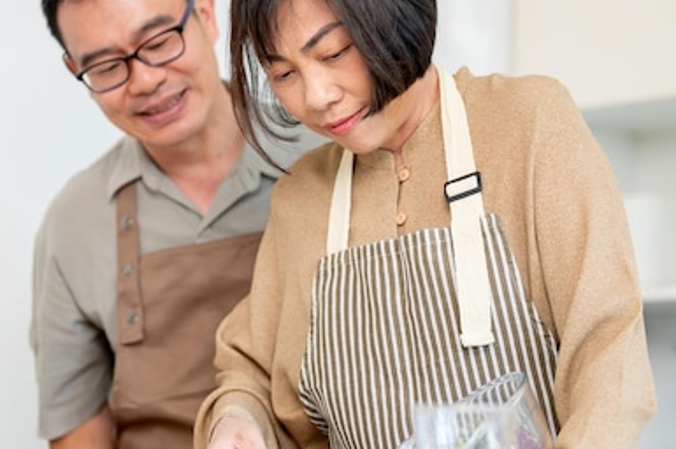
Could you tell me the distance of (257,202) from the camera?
2.13 meters

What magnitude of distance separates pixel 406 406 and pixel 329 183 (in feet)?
1.04

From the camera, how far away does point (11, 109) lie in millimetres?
2689

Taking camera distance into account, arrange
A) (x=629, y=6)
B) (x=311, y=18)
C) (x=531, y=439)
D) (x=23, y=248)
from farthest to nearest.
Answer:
1. (x=629, y=6)
2. (x=23, y=248)
3. (x=311, y=18)
4. (x=531, y=439)

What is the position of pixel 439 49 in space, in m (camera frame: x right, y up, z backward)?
(0.26, 0.45, -3.51)

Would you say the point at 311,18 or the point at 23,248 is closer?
the point at 311,18

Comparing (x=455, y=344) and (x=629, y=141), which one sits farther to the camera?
(x=629, y=141)

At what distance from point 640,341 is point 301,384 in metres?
0.43

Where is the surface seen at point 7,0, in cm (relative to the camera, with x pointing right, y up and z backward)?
(-65, 44, -268)

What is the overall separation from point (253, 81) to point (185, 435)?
27.6 inches

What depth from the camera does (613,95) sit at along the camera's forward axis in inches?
135

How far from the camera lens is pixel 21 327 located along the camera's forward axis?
269 centimetres

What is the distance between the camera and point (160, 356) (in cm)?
208

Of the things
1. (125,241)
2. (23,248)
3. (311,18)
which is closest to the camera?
(311,18)

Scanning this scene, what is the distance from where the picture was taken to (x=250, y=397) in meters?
1.63

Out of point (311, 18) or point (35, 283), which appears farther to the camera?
point (35, 283)

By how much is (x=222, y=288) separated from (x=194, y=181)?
0.60 feet

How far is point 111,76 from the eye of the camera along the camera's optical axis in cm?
203

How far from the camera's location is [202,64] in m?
2.07

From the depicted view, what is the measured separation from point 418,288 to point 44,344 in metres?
0.86

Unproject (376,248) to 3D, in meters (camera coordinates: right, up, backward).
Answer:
(0.04, -0.03, -1.56)

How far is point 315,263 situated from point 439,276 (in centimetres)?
20

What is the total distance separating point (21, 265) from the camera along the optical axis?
8.84 ft
